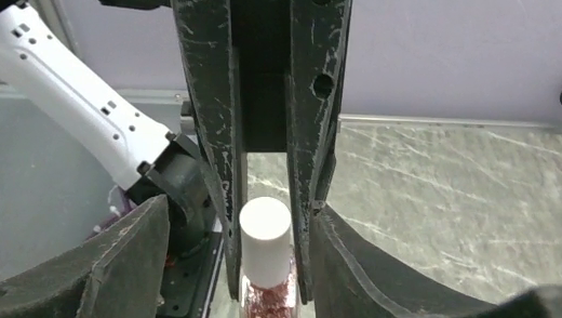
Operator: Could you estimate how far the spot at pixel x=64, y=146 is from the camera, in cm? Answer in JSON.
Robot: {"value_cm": 69.3}
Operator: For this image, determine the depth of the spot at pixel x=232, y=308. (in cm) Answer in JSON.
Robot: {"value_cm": 50.8}
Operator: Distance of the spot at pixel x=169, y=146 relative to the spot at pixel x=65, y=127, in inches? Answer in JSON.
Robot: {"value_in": 4.0}
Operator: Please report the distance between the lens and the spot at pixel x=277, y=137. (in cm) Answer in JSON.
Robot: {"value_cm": 21.2}
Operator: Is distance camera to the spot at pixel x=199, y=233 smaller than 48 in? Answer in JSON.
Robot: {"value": true}
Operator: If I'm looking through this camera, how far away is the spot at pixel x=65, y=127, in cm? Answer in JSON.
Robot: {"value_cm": 44.5}
